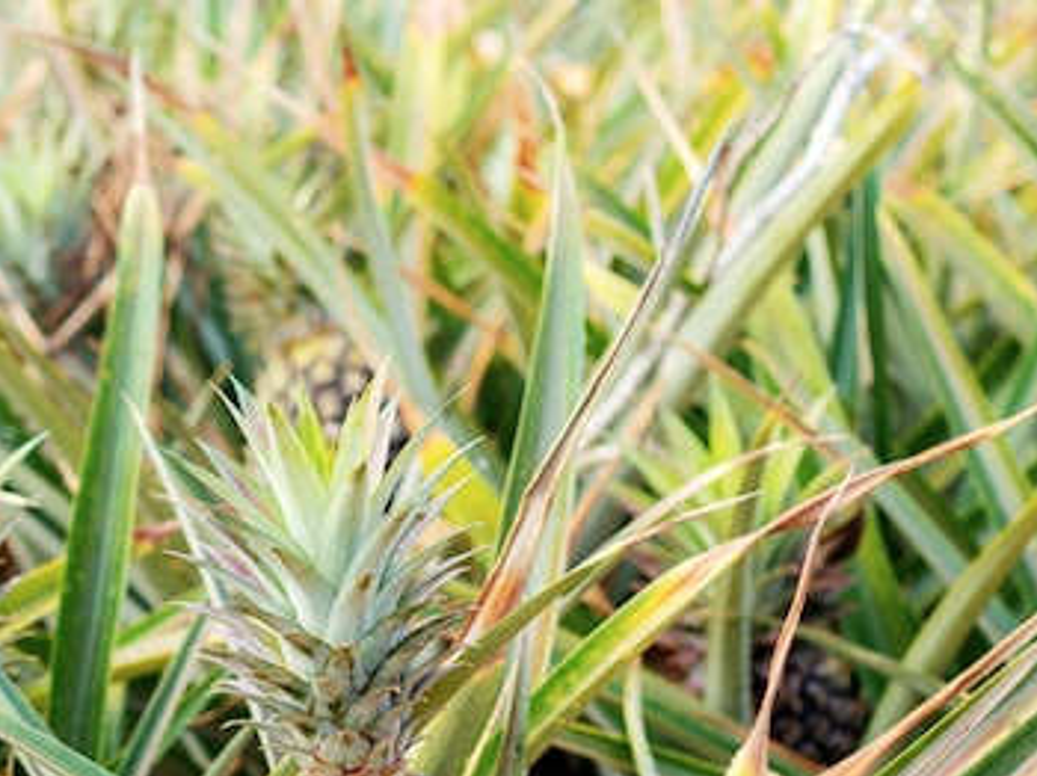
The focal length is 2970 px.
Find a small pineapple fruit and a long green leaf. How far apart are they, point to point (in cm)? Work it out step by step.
Small pineapple fruit: pixel (336, 691), depth ~ 111.7 cm
Long green leaf: pixel (111, 481), depth ~ 137.8 cm
Gap across the image ~ 12.6 cm
Depth gap = 137.8 - 111.7 = 26.1 cm
Distance = sqrt(gap across the image**2 + depth gap**2) = sqrt(12.6**2 + 26.1**2) = 29.0 cm
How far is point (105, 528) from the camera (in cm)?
136.5
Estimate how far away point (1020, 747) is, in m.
1.148
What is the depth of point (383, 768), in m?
1.138
